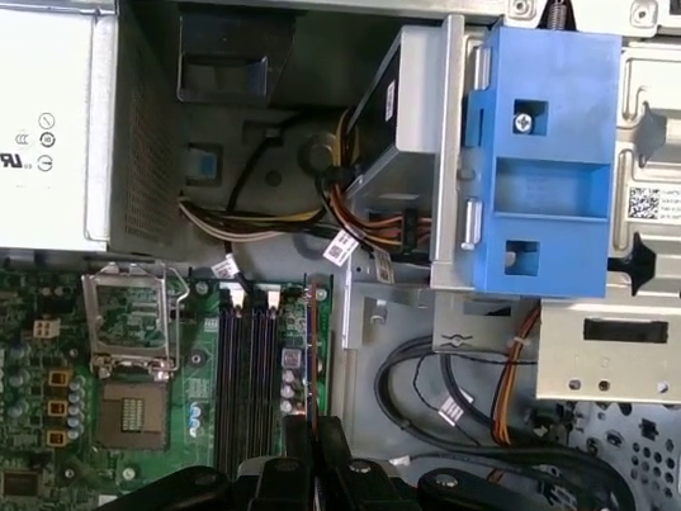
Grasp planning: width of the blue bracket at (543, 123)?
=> 45 millimeters
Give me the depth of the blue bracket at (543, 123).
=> 155 millimeters
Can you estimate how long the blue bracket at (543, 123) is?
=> 81 millimeters
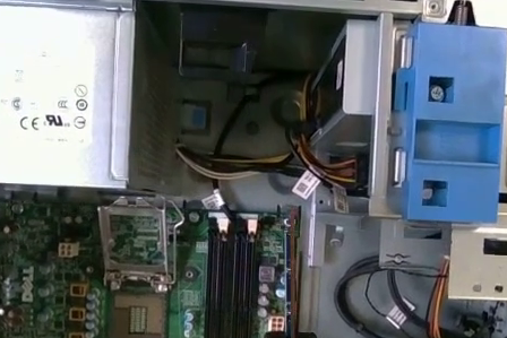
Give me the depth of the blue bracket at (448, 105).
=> 185 millimeters
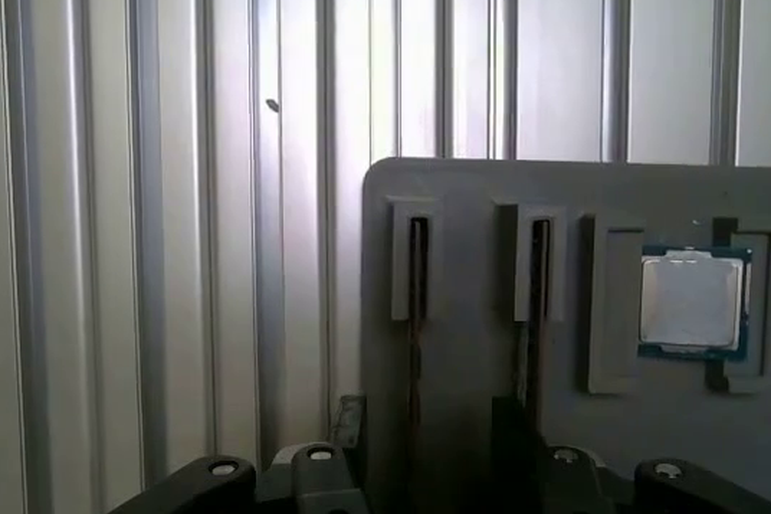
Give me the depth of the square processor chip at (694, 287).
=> 184 millimeters
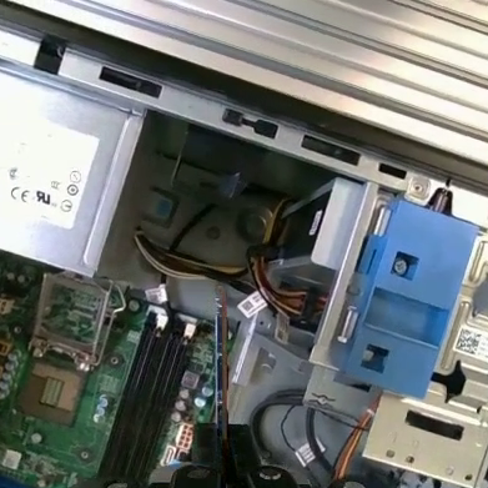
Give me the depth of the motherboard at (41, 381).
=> 365 millimeters
